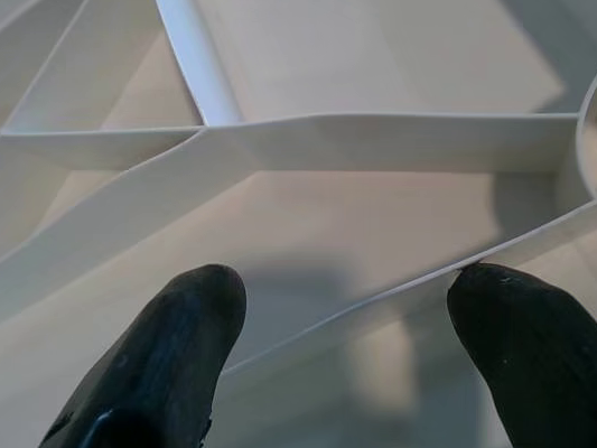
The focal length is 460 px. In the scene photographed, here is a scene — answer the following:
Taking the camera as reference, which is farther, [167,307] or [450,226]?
[450,226]

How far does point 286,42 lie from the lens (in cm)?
18.5

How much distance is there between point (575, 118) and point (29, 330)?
212mm

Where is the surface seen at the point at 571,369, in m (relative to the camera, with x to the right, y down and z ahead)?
(0.039, 0.021, 0.063)

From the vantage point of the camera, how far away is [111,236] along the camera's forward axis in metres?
0.17

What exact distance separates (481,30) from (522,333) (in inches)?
4.54

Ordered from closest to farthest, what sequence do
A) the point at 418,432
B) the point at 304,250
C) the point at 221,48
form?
1. the point at 418,432
2. the point at 304,250
3. the point at 221,48

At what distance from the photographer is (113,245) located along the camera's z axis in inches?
6.96

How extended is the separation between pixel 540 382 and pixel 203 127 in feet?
0.40

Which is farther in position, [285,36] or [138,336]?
[285,36]

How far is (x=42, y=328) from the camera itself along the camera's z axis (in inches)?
7.56

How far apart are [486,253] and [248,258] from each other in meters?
0.08

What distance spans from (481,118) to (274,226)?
0.252ft

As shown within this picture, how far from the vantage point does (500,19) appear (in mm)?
147

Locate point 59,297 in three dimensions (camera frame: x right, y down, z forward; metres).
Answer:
(-0.099, 0.030, 0.190)

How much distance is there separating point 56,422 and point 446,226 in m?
0.10

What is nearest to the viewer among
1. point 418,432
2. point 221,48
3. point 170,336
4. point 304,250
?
point 170,336

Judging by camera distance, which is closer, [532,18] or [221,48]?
[532,18]

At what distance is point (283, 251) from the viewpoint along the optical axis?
15.2cm

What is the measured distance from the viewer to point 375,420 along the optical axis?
0.12m

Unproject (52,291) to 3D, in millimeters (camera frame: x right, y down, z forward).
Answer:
(-102, 28, 190)

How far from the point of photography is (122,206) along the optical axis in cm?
16.7

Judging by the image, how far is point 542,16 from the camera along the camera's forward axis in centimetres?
14.0
